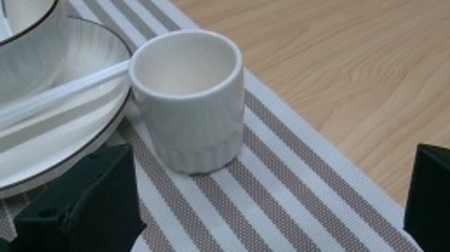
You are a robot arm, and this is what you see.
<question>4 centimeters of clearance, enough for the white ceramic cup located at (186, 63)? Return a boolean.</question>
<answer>false</answer>
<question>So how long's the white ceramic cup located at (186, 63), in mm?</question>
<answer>87 millimeters</answer>
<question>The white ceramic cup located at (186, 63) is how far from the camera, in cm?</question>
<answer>24 centimeters</answer>
